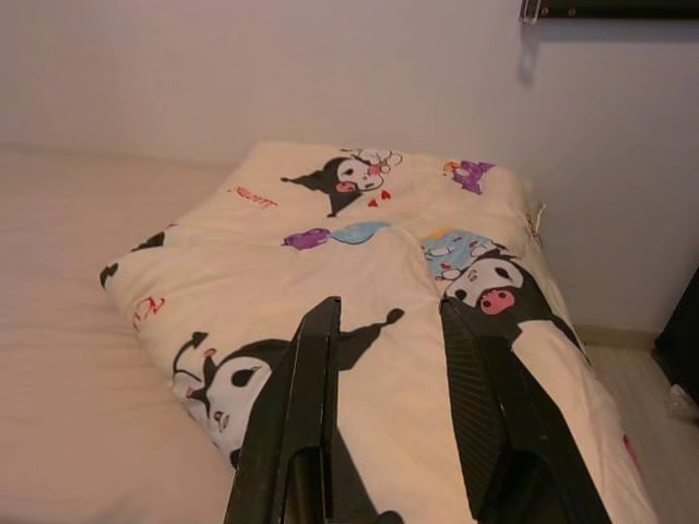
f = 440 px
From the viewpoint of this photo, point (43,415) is 18 inches away.
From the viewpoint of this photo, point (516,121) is 36 inches away.
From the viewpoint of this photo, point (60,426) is 18 inches away.
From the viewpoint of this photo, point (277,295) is 19 inches away.
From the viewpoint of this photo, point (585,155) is 36 inches away.
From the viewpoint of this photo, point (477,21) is 33 inches away.
